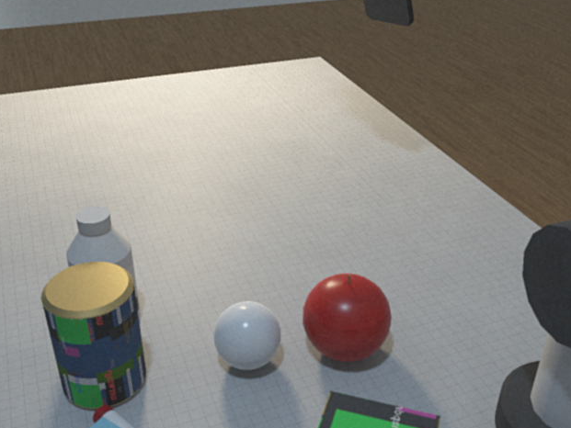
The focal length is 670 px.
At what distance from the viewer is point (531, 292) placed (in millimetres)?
496

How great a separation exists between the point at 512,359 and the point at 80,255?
0.418 m

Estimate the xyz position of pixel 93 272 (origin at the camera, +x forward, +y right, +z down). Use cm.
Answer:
(57.6, -16.3, 4.9)

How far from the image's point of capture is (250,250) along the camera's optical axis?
79.6 cm

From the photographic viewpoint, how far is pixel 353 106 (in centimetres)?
116.9

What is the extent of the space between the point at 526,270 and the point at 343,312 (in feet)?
0.551

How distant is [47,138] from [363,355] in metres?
0.667

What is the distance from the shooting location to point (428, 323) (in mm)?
686

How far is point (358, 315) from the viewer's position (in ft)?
1.955

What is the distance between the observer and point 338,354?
0.608 m

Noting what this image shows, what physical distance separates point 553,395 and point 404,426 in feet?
0.690

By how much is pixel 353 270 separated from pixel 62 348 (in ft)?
1.100

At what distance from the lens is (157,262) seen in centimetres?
77.5

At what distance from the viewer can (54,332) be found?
0.550m

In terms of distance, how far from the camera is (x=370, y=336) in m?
0.600

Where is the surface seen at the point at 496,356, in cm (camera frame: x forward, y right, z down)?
(64.5, 20.3, 13.8)

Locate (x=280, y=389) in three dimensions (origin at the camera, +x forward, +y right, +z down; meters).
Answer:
(0.609, -0.004, 0.159)
